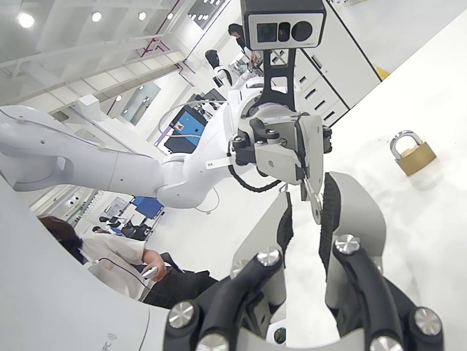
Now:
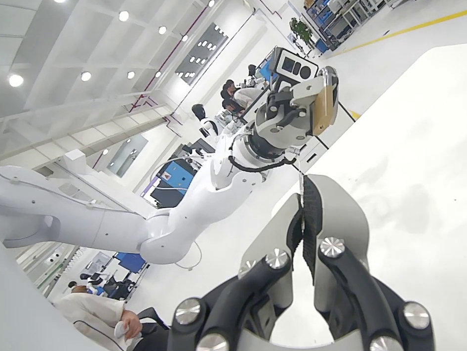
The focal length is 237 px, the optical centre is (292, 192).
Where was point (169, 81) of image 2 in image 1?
[181, 24]
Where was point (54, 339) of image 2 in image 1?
[69, 286]
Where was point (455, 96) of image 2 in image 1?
out of view
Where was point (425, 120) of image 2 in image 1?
out of view
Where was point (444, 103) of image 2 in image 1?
out of view
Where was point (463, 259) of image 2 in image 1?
out of view
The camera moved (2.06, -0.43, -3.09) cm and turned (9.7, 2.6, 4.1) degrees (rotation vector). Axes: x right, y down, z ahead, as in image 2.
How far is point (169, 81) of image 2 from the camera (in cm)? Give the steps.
Match in image 1: (181, 24)
Lens distortion: too large to triangulate
Estimated depth ~ 643.3 cm
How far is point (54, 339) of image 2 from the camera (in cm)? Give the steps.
Match in image 1: (69, 286)
Lens distortion: too large to triangulate
Estimated depth ~ 27.5 cm
